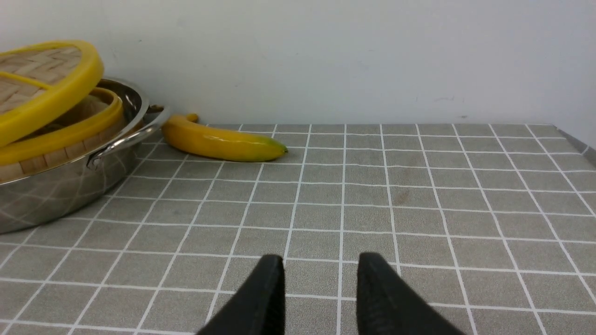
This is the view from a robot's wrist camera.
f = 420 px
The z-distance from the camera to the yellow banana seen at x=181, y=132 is 51.3 centimeters.
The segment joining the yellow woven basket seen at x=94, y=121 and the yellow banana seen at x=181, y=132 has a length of 10.8 centimeters.
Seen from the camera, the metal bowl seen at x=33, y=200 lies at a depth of 38.7 centimeters.
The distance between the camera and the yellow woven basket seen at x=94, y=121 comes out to 42.4 centimeters.
